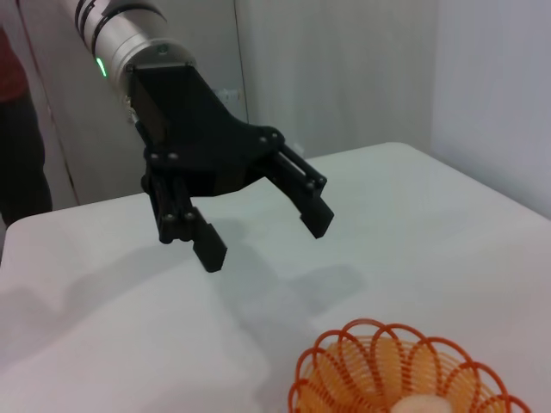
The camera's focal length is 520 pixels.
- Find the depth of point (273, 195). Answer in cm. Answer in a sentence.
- Along the camera's viewing axis, point (273, 195) is 71.8 cm out.
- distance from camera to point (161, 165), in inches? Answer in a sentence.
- The camera is separated from point (161, 165) by 11.9 in.
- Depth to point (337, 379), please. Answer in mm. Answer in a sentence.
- The camera sees point (337, 379) at a depth of 366 mm.
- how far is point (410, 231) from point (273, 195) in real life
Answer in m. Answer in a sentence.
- The estimated distance from point (410, 231) to point (273, 195) is 0.197 m.
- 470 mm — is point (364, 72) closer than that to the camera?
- nope
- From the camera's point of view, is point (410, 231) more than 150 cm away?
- nope
